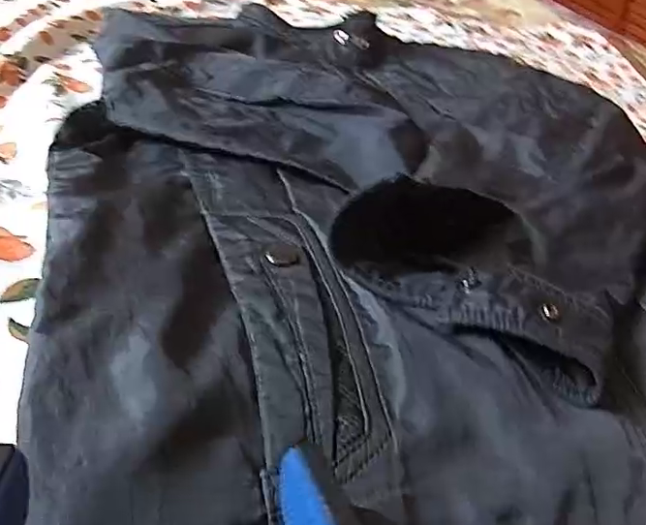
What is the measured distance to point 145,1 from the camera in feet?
2.248

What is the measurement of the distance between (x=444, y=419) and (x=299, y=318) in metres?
0.063

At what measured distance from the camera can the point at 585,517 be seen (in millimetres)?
165

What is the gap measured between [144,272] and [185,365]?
0.195 feet

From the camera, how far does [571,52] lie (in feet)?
2.810

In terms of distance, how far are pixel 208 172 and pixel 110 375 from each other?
0.187m

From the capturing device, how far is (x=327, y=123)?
0.409 meters

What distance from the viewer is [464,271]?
25.5cm

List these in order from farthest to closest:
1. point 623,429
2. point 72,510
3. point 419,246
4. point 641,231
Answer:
1. point 641,231
2. point 419,246
3. point 623,429
4. point 72,510

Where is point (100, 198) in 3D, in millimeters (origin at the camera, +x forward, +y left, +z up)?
(266, 104, 32)

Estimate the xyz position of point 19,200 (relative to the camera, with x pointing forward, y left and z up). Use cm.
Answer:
(30.3, 16.8, 3.8)

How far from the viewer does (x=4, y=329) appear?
196 millimetres

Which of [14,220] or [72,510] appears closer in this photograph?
[72,510]

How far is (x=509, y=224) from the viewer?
293mm

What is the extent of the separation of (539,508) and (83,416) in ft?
0.458

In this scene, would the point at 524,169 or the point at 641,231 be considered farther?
the point at 524,169

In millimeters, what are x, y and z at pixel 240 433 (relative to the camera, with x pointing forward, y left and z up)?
(159, 22, -47)

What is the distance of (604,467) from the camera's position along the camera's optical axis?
179 millimetres

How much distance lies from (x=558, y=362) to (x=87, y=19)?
58.0 centimetres

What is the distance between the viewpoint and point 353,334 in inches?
8.57

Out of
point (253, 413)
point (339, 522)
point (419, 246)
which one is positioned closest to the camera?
point (339, 522)

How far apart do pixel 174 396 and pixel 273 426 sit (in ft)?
0.100
